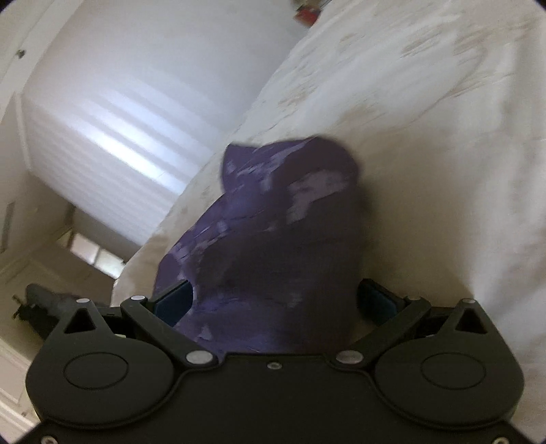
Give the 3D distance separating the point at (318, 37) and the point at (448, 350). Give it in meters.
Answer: Roughly 0.810 m.
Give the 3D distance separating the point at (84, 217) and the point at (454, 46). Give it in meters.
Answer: Roughly 4.226 m.
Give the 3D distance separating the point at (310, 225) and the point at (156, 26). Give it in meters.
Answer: Roughly 1.703 m.
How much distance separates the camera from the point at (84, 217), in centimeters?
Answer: It's about 305.0 cm away.
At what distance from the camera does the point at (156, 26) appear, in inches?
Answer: The point at (156, 26) sits about 41.3 in away.
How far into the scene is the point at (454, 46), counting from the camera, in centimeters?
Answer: 12.4 cm, roughly.
